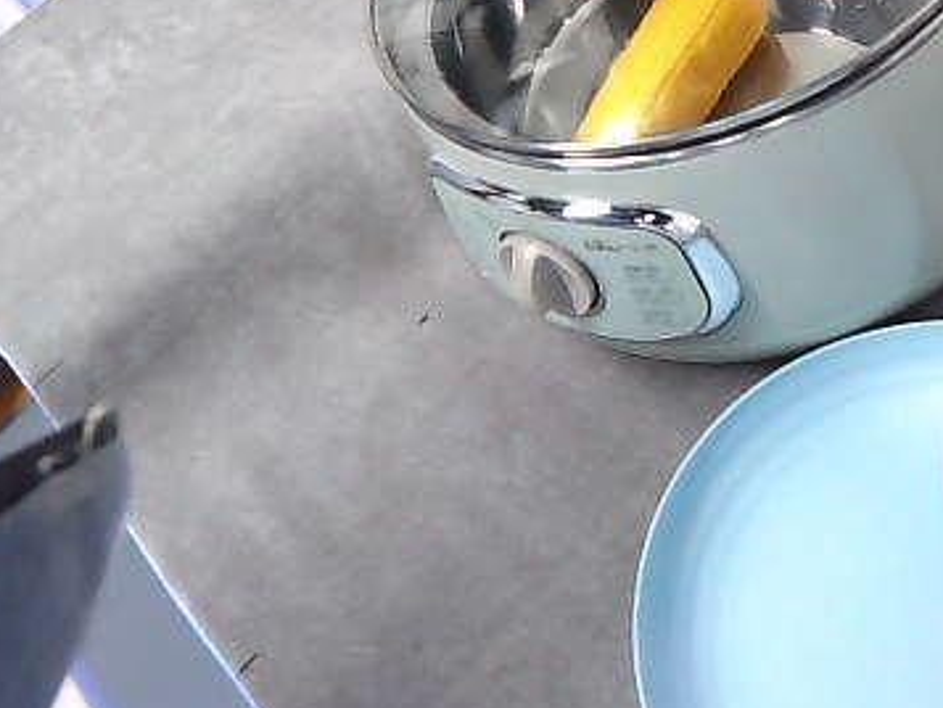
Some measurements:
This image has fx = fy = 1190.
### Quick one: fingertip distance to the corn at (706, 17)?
351 millimetres.

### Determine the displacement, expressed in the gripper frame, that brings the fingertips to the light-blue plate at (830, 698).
88 millimetres to the right, 204 millimetres down, 177 millimetres forward.

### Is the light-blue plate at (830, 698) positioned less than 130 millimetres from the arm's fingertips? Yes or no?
No.

